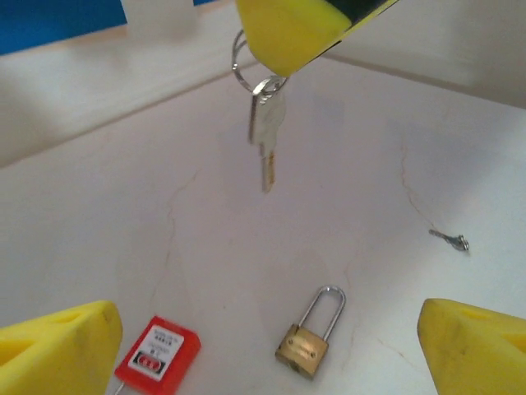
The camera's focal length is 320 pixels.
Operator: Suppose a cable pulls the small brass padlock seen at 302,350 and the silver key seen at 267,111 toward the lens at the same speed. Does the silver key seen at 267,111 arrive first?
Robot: yes
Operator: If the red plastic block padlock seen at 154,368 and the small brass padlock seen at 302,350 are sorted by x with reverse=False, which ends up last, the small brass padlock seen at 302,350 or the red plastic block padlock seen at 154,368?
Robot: the small brass padlock
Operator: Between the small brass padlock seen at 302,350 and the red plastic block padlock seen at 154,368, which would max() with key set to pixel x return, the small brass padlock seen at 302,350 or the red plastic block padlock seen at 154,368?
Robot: the small brass padlock
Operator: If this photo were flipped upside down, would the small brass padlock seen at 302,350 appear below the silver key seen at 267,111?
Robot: no
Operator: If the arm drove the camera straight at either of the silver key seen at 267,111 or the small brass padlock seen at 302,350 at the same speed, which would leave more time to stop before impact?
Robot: the small brass padlock
